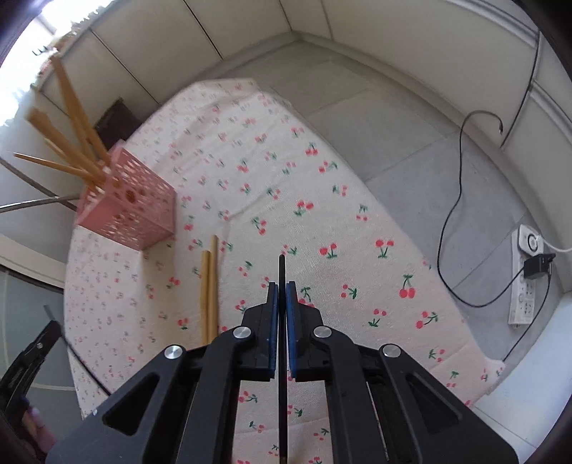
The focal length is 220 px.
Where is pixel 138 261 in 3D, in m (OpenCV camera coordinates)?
(-0.184, 0.033, 0.238)

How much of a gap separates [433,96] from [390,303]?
2.092 ft

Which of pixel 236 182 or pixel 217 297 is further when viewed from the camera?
pixel 236 182

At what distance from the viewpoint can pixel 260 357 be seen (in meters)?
0.065

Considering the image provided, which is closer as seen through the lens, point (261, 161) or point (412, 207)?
point (261, 161)

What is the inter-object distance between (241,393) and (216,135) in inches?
11.81

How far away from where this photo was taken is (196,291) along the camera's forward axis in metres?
0.194

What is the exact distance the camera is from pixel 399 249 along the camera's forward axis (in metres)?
0.149

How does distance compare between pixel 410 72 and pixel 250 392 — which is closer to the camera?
pixel 250 392

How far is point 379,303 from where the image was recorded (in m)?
0.141

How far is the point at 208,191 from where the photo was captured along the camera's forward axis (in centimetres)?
23.3

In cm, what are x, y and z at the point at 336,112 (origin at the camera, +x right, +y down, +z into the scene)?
(16.0, -36.4, 56.3)

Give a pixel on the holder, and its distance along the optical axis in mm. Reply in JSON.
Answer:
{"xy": [132, 211], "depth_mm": 173}

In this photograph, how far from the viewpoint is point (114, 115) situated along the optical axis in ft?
1.968

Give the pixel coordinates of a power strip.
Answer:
[522, 302]

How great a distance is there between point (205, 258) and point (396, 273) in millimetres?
164

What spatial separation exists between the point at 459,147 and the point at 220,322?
0.646m

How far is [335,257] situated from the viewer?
6.45 inches

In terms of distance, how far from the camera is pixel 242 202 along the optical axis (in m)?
0.211
